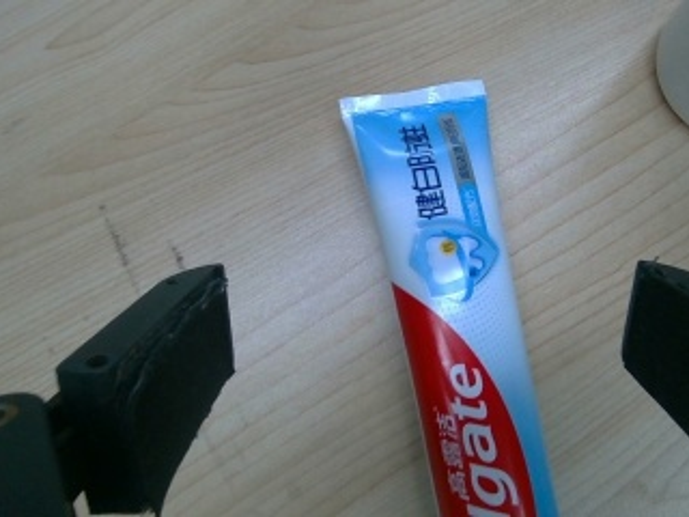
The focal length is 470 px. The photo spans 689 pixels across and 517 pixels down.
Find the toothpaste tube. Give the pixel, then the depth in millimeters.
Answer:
(455, 324), 151 millimeters

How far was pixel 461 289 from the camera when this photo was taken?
0.154 meters

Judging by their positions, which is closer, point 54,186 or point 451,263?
point 451,263

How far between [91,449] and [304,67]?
17.6 cm

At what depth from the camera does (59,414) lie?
2.55 inches

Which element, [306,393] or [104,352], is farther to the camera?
[306,393]

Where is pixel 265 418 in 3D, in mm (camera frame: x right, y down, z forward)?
(-30, 62, 183)

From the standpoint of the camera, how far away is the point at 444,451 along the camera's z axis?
148mm

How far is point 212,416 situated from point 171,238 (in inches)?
2.91

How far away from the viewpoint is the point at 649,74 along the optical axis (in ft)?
0.599

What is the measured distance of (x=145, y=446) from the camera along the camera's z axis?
69 mm

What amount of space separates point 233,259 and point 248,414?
0.201 feet

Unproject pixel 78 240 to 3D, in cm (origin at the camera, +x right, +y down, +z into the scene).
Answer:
(-11.1, -0.8, 20.4)

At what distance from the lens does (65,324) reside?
0.198 meters

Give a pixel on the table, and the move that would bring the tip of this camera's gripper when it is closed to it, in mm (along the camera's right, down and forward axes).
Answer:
[138,130], offset (-106, -63, 96)

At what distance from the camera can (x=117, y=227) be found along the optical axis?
0.663ft

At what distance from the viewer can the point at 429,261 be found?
0.516ft

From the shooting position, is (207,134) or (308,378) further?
(207,134)

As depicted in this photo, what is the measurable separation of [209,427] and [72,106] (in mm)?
152
